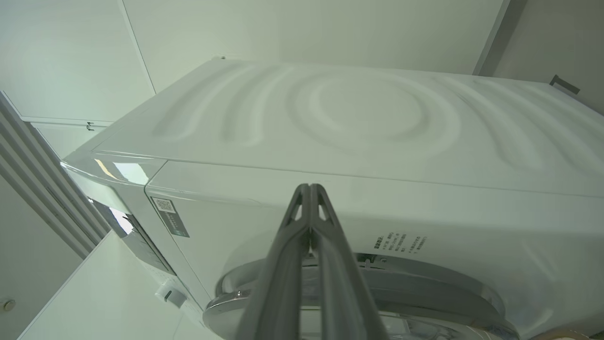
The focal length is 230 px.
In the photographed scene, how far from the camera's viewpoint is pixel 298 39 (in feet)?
2.221

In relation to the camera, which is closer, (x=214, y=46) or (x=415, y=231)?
(x=415, y=231)

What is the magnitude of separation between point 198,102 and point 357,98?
0.812 ft

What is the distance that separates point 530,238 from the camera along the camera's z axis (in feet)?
0.690

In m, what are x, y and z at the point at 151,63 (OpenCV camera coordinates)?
(-0.492, -0.342, 0.761)

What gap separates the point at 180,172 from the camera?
235 millimetres

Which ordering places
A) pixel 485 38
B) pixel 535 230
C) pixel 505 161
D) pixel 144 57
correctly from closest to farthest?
pixel 535 230
pixel 505 161
pixel 485 38
pixel 144 57

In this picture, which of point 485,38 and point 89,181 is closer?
point 89,181

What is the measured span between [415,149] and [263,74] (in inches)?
11.89

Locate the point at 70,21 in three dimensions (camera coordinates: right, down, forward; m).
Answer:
(-0.722, -0.456, 0.690)

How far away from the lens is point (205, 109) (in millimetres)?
332

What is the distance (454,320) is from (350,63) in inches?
26.55

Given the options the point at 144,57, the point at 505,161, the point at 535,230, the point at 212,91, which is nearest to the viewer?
the point at 535,230

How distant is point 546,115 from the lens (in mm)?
391

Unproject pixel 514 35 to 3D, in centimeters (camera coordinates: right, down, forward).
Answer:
(61.8, -38.1, 64.0)

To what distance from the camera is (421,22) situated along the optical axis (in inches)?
24.44

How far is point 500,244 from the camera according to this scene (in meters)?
0.216

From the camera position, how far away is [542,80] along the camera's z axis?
538mm

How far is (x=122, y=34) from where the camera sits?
0.704 meters

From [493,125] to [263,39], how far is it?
61.4 centimetres

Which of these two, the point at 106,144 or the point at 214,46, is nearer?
the point at 106,144

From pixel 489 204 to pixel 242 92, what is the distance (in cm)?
35.7

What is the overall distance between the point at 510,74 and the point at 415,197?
27.29 inches
